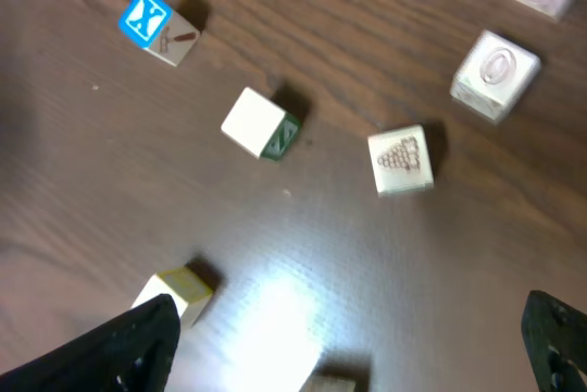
Operator: Swiping on a touchscreen showing this image from the ball block seen at (159,31) straight over to the white cube seen at (398,150), would the swipe go left or right?
Robot: Right.
Operator: Which way could the white cube seen at (398,150) slide in the image and risk hitting the ball block seen at (159,31), right or left?
Robot: Left.
